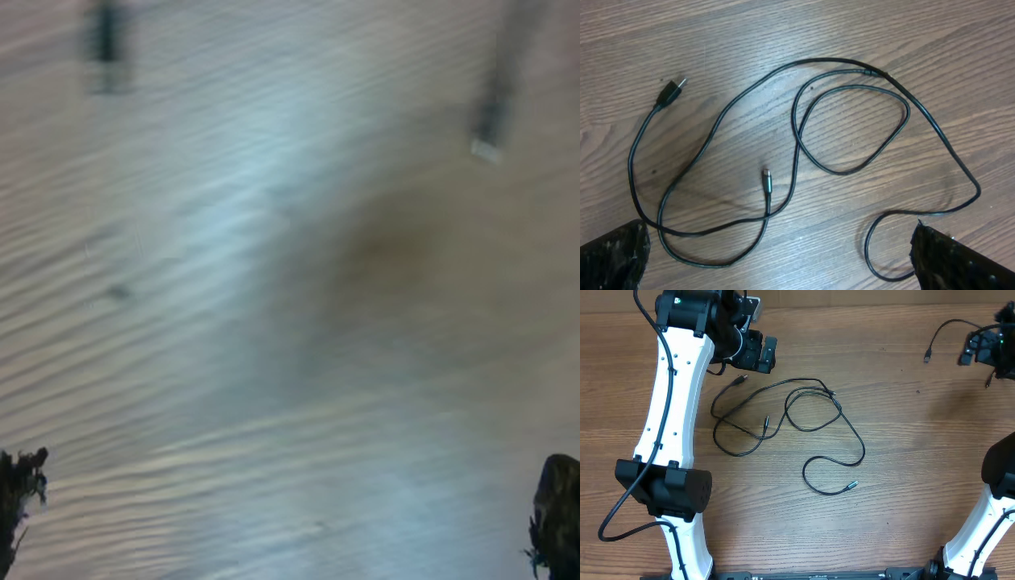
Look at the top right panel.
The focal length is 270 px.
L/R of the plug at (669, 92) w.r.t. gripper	left
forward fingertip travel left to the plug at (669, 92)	219mm
